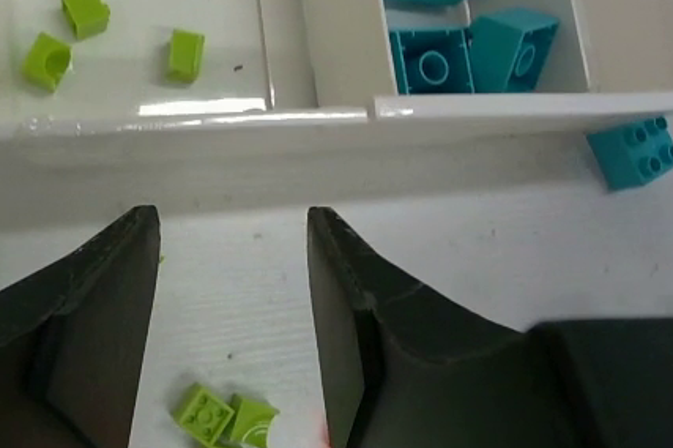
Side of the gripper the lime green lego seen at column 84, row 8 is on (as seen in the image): left
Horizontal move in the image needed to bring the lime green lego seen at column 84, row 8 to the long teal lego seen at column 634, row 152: right.
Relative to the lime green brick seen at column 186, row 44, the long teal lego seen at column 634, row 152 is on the right in the image.
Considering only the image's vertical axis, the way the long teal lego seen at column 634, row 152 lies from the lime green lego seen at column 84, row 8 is down.
